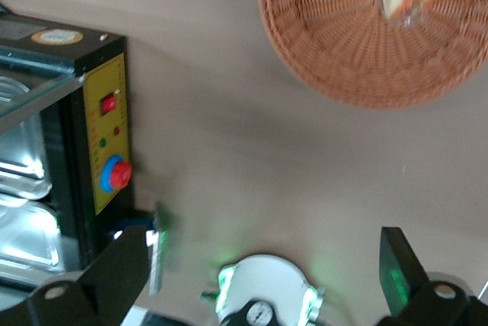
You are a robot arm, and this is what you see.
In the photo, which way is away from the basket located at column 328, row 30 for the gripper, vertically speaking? Down
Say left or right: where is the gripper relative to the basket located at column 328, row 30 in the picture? Left
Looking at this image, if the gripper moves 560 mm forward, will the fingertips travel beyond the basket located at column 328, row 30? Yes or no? Yes
